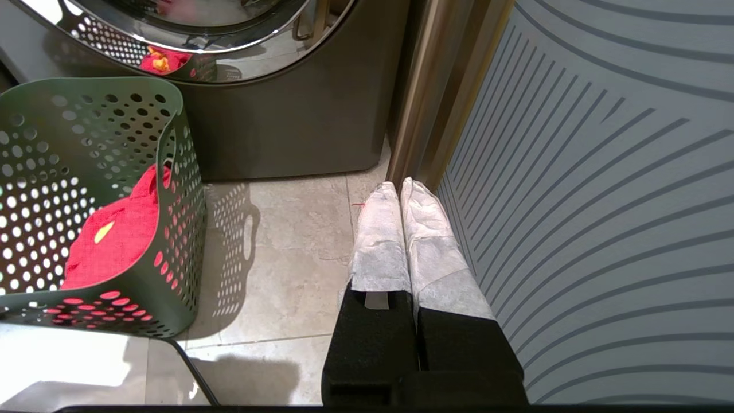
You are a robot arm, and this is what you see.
How far is the clothes at pixel [120, 241] away from the surface at [358, 63]? Reply in plain English.
The distance separating the clothes at pixel [120, 241] and the surface at [358, 63] is roughly 19.5 inches.
How far is the surface at [522, 62] away from the basket at pixel [86, 143]? Reply in plain English.
The distance separating the surface at [522, 62] and the basket at pixel [86, 143] is roughly 30.0 inches.
How far is the surface at [546, 115] away from the surface at [334, 154]? Reply in plain English.
The distance separating the surface at [546, 115] and the surface at [334, 154] is roughly 25.3 inches.
How far is the surface at [569, 163] away from the surface at [330, 240]? Reply in plain English.
The distance separating the surface at [569, 163] and the surface at [330, 240] is roughly 25.4 inches.
From the camera, how far is the clothes at pixel [120, 241]? Reply in plain English.
Looking through the camera, the clothes at pixel [120, 241] is about 22.8 inches away.
Taking 20 inches as the threshold, is the basket at pixel [86, 143] beyond it from the camera?
yes
What's the depth of the surface at [258, 368] in this frame? Reply in plain English.
The camera sees the surface at [258, 368] at a depth of 25.9 inches.
